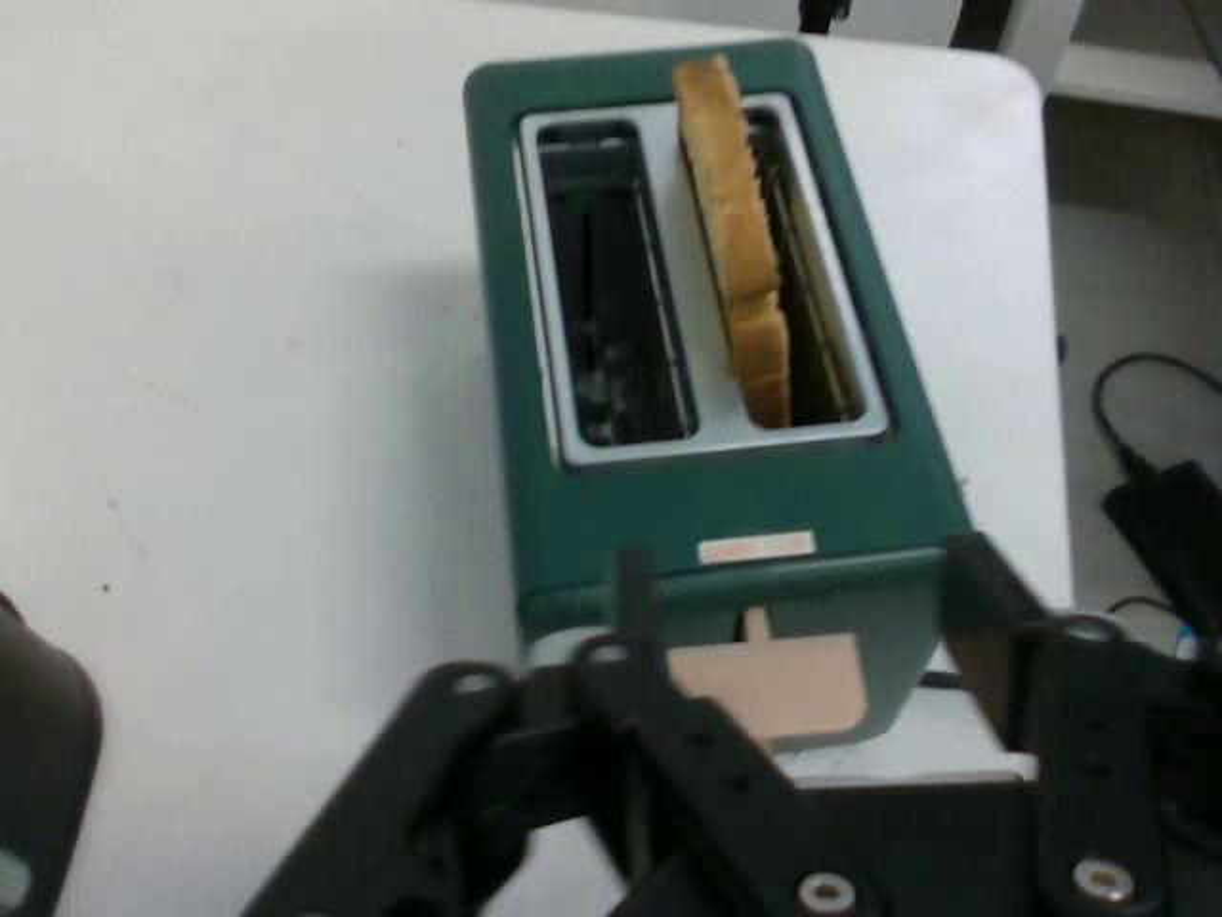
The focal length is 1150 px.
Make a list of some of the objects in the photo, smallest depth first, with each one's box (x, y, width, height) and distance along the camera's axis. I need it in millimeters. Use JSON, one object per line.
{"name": "bread slice", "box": [674, 55, 116, 373], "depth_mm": 339}
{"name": "green toaster", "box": [464, 40, 506, 701], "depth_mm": 441}
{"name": "black power adapter", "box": [1104, 460, 118, 180], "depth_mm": 1095}

